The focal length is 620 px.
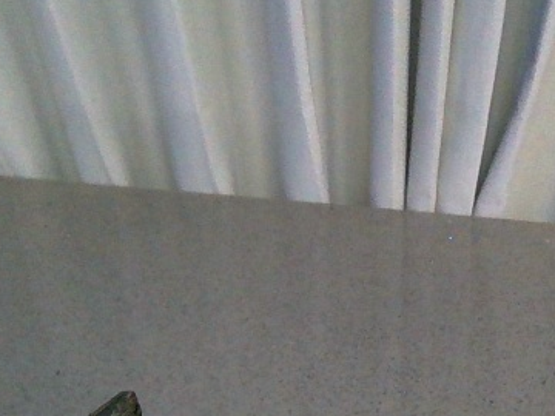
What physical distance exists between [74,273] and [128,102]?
232 millimetres

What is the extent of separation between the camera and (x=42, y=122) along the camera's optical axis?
2.655 ft

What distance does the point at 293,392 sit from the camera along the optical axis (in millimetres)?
429

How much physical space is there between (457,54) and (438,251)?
18.4 centimetres

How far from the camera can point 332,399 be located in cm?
41.8

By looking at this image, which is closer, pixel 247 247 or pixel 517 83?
pixel 517 83

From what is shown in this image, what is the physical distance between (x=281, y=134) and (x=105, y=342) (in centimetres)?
30.1

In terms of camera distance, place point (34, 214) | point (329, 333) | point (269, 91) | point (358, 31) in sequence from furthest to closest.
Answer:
point (34, 214), point (269, 91), point (358, 31), point (329, 333)

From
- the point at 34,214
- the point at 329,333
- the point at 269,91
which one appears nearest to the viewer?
the point at 329,333

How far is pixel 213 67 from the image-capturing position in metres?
0.688

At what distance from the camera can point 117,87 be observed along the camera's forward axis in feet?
2.433

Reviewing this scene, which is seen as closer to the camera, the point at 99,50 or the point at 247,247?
the point at 247,247

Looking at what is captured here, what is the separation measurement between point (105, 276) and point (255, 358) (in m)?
0.200

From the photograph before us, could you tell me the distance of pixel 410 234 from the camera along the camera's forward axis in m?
0.620

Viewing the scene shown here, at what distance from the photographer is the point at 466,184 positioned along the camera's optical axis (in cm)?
62.0

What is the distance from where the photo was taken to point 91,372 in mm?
471

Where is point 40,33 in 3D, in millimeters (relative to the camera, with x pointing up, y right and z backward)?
(186, -252, -715)

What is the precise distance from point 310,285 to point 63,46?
0.387 m

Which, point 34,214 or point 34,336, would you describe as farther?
point 34,214

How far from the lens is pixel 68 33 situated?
2.319 feet

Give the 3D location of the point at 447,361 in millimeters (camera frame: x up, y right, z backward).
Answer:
(-115, 127, -441)

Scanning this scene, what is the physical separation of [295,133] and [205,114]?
0.104 metres

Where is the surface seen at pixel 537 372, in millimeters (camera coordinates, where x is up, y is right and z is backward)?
(-119, 189, -420)
